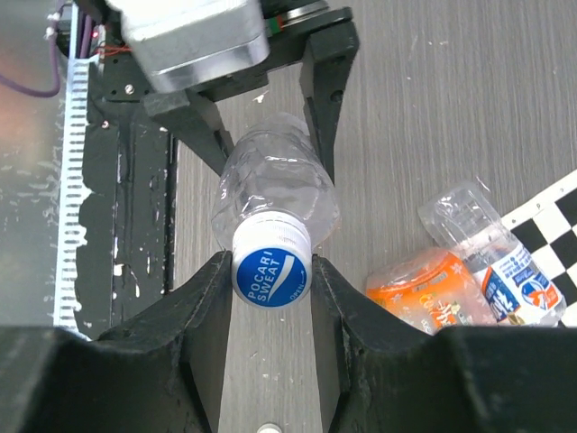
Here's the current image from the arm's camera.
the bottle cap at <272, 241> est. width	2.7 centimeters
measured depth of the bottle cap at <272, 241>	13.3 centimeters
